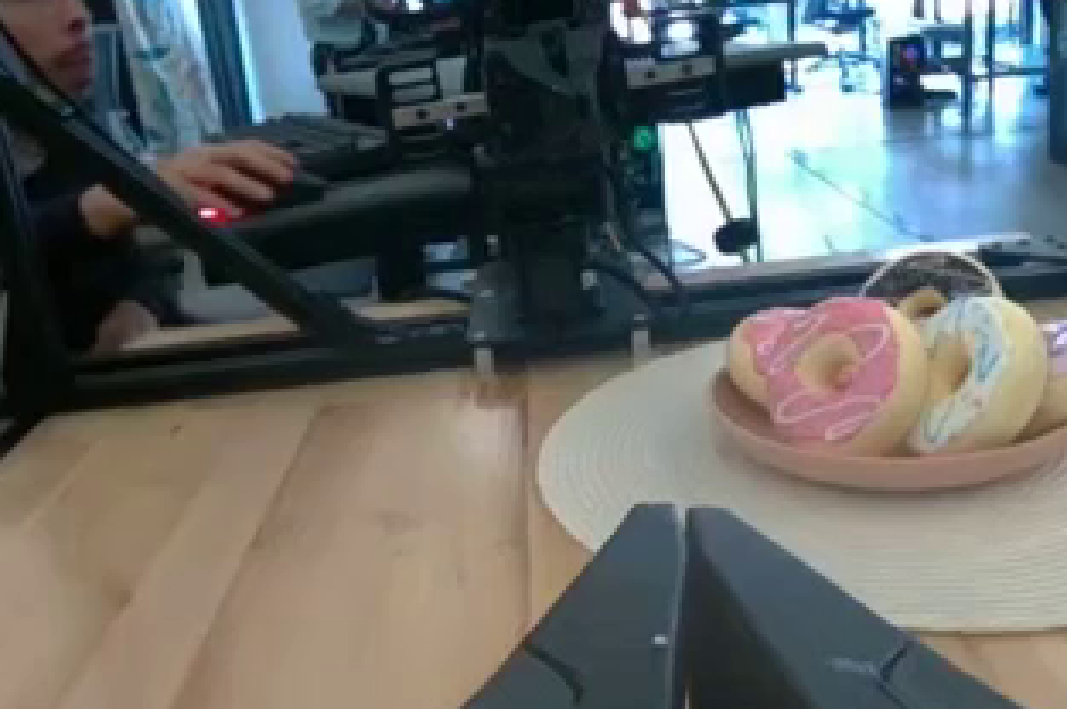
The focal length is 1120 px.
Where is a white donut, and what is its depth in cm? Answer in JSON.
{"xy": [983, 335], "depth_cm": 50.9}
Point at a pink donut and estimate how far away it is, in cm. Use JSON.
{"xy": [847, 359], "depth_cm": 53.9}
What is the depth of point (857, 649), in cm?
7.5
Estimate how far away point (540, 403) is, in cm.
67.6
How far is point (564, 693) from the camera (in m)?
0.067
